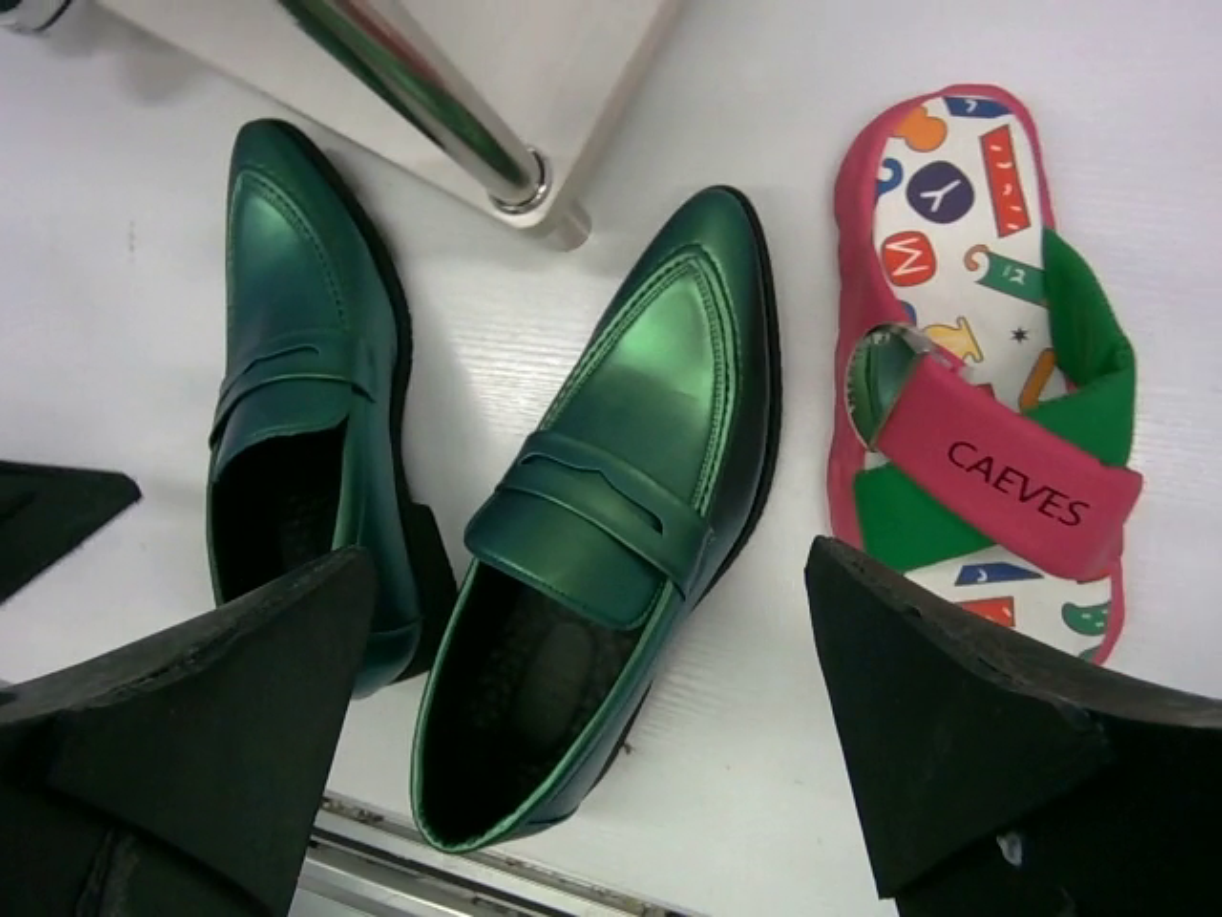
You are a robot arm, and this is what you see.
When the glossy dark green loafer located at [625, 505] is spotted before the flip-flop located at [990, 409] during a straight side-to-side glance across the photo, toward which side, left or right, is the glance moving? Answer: Right
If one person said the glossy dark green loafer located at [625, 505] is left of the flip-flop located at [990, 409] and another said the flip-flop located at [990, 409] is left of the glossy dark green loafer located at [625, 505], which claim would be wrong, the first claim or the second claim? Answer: The second claim
